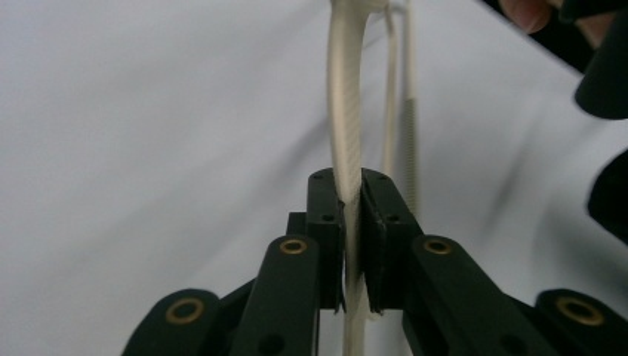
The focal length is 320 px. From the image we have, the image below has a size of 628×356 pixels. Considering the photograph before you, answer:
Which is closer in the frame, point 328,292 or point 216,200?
point 328,292

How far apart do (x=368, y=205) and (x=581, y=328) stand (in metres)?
0.049

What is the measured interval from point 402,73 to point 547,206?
0.141m

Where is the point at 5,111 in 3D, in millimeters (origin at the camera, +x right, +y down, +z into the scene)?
(-143, -30, 148)

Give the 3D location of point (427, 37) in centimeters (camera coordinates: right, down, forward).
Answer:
(10.0, -12.4, 28.3)

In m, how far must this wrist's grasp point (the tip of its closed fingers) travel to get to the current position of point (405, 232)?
0.039

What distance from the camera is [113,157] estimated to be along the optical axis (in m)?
0.152

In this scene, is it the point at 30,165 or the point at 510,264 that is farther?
the point at 510,264

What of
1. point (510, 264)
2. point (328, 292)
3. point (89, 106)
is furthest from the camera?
point (510, 264)

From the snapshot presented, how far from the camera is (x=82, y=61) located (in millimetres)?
172

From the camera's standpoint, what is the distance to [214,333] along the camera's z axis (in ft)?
0.179

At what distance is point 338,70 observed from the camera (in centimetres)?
8.3

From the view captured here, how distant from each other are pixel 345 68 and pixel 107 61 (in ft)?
0.519

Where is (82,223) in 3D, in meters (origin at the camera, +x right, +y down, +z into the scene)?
(-0.098, 0.019, 0.135)

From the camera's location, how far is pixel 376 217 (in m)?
0.081

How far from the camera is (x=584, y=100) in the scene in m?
0.135

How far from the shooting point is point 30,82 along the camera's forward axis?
0.158m

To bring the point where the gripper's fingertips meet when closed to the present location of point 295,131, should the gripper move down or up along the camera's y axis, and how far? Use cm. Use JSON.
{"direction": "up", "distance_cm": 3.5}

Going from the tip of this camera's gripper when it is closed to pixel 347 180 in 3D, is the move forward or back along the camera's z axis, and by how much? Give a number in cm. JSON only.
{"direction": "back", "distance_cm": 2.4}

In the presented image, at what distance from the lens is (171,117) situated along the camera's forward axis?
171 mm

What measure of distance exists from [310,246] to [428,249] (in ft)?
0.087

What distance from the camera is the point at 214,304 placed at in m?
0.058

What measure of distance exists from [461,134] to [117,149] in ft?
0.714

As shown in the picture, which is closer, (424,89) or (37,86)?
(37,86)

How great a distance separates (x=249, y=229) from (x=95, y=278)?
0.211 feet

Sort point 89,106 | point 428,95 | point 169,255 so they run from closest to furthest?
point 169,255
point 89,106
point 428,95

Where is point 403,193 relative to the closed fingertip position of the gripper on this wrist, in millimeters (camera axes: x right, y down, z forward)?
(44, 2, 79)
